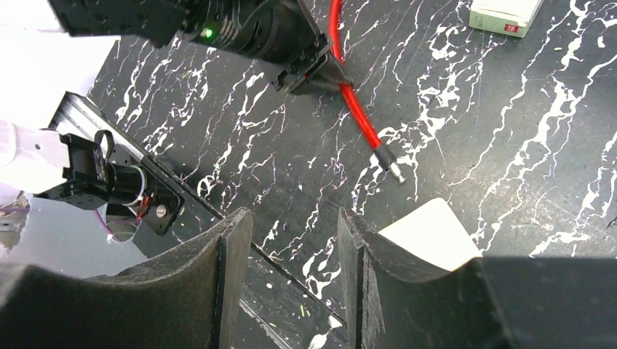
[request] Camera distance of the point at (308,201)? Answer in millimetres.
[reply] about 396 millimetres
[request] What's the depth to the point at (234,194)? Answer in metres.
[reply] about 0.442 metres
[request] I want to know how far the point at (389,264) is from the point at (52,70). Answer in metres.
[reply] about 0.771 metres
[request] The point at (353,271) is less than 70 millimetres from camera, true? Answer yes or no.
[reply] no
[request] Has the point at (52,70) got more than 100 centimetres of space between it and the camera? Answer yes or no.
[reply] no
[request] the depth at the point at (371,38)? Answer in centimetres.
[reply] about 39.4 centimetres
